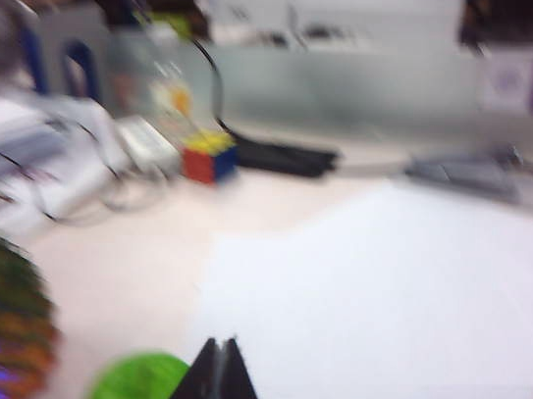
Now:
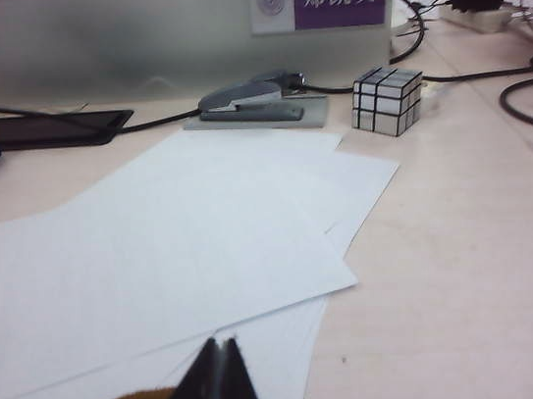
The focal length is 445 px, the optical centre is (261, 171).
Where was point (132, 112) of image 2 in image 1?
[342, 154]
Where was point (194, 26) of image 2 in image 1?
[420, 88]
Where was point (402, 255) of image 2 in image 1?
out of view
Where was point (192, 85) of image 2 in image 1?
[402, 139]
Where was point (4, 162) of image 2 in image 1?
[238, 177]
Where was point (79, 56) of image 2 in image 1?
[306, 96]
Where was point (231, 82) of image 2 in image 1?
[441, 143]
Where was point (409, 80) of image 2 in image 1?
out of view
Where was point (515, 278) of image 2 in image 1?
out of view
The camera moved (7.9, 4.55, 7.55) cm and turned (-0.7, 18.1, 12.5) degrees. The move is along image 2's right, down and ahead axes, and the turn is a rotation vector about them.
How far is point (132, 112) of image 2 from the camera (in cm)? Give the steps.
In image 1: (342, 154)
Lens distortion: small
With the camera's turn undone = (342, 154) rotated by (0.7, -18.1, -12.5) degrees = (195, 147)
Shift in x = 195 - 132 = 63 px
Pixels from centre = 195 - 261 = -66 px
Depth = (focal length * move right - pixels from centre * move ahead) / shift = (445 * 7.9 - (-66) * 7.55) / 63 = (3515.5 - (-498.3)) / 63 = 4013.8 / 63 = 63.7 cm
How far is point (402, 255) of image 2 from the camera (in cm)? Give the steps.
In image 1: out of view, so can't triangulate
Depth by eye: about 33.0 cm
